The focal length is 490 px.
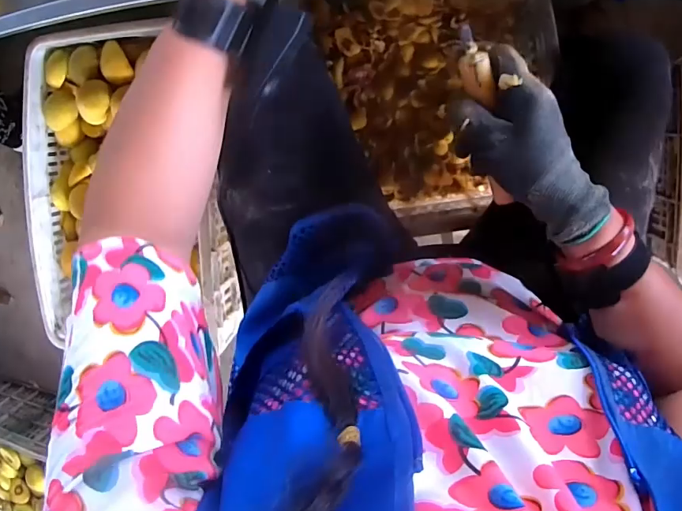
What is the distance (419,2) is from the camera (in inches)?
25.54

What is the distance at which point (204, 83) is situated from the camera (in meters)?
0.306

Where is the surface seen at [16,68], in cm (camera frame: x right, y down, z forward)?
(-66.8, -32.7, 76.1)

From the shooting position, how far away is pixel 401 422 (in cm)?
24.0

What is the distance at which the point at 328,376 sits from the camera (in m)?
0.260

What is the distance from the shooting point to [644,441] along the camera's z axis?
0.213 meters

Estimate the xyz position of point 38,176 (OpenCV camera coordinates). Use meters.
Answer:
(-0.518, -0.107, 0.702)

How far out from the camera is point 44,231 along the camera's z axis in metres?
0.737

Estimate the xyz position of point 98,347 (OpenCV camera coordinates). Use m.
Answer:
(-0.129, 0.052, 0.233)

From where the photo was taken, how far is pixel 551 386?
0.270 m

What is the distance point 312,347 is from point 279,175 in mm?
182

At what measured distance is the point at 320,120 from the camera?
430mm

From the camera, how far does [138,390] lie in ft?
0.726
